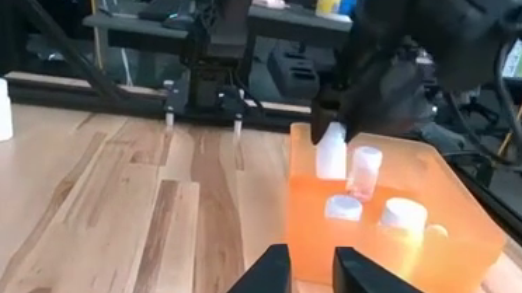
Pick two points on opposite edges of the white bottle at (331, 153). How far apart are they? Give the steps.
Actual span ≈ 6.3 cm
Edges: (331, 122), (331, 178)
Span in pixels = 178 - 122 = 56 px
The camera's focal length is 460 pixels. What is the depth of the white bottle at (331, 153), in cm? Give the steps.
Depth = focal length × actual span / span in pixels = 460 × 6.3 / 56 = 51.8 cm
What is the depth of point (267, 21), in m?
1.229
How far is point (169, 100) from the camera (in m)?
0.736
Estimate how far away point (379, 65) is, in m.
0.395
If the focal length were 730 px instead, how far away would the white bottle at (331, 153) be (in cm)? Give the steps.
Depth = focal length × actual span / span in pixels = 730 × 6.3 / 56 = 82.1 cm
